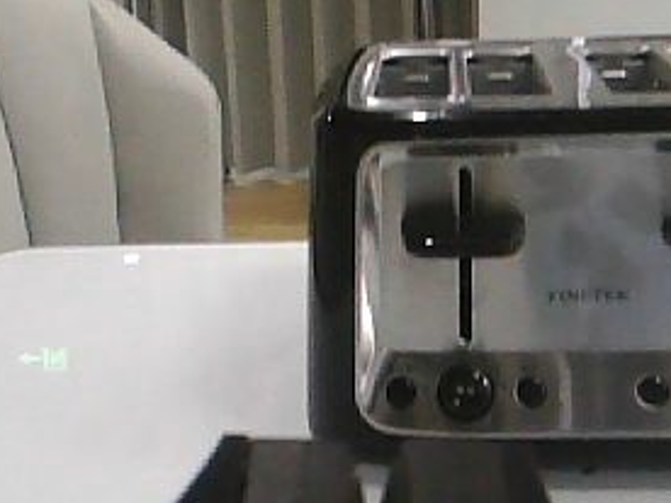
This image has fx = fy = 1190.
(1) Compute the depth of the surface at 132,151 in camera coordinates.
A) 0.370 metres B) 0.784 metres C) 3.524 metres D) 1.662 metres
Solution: D)
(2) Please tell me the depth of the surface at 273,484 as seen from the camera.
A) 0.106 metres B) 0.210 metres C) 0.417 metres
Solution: A)
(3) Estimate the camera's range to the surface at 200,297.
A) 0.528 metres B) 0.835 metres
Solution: B)
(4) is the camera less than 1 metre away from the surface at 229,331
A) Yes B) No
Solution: A)
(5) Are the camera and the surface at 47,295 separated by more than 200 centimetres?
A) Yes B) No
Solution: B)
